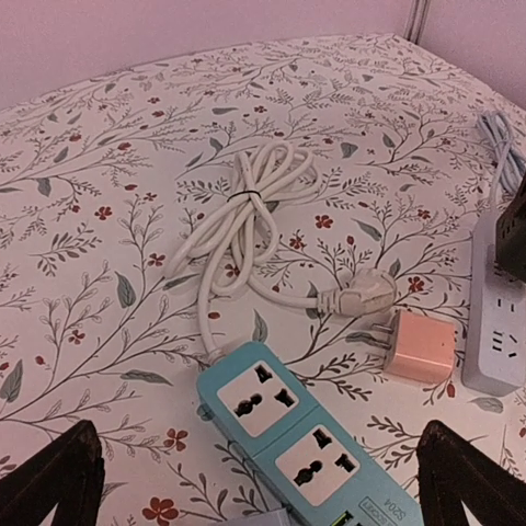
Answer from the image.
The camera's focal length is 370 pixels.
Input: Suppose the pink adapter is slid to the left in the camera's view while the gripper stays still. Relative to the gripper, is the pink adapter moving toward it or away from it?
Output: toward it
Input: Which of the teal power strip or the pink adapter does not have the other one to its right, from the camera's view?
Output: the pink adapter
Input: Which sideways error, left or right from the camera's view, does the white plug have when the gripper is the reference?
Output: right
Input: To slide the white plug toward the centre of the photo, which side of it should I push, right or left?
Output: right
